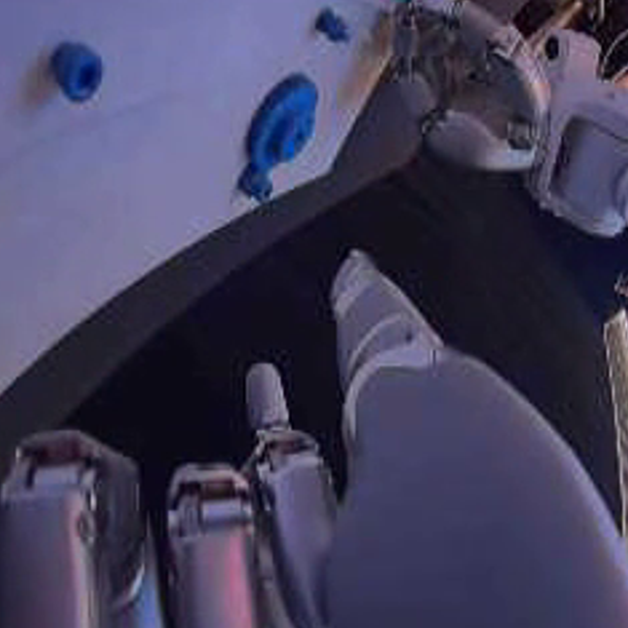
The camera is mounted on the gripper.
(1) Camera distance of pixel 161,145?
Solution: Roughly 17.8 centimetres.
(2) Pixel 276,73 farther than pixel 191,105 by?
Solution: 4.2 centimetres.
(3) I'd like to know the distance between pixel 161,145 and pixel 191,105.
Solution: It comes to 2.2 centimetres.
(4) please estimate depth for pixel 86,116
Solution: It's about 12.3 centimetres away.
